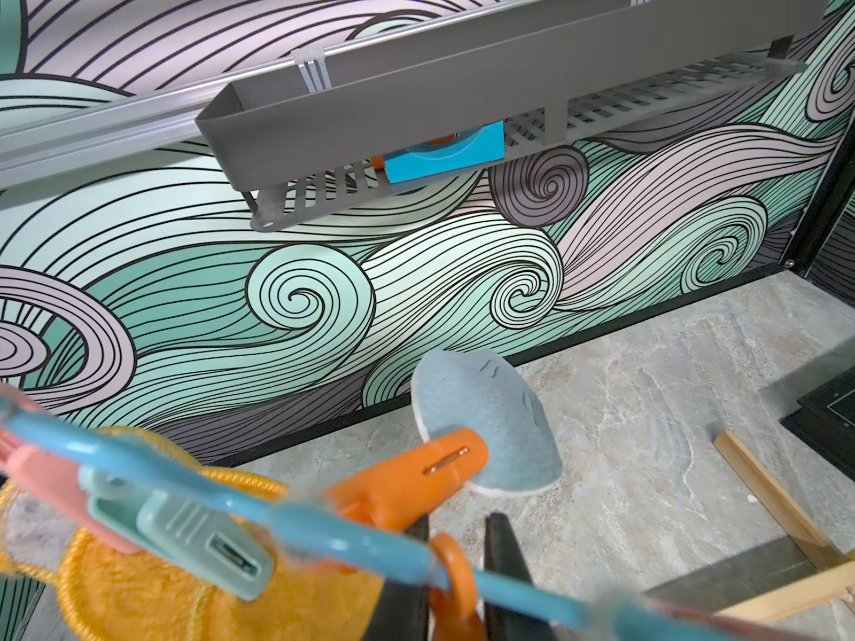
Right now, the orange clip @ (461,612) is 33 millimetres from the gripper tips.
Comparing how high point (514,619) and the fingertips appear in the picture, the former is lower.
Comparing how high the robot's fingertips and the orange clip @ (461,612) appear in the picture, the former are higher.
